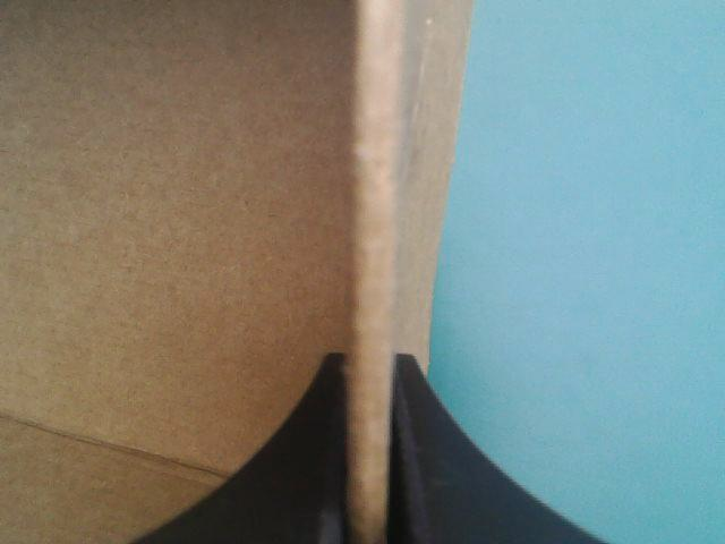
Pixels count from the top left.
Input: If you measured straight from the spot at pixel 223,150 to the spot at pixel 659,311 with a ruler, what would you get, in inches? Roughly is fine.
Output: 12 inches
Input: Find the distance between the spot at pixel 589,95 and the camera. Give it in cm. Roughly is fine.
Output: 37 centimetres
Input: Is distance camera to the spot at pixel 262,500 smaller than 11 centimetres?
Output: Yes
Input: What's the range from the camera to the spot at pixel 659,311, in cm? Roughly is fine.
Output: 34 centimetres
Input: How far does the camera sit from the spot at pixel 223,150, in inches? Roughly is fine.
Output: 7 inches
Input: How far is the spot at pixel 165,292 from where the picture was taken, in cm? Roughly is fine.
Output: 18 centimetres
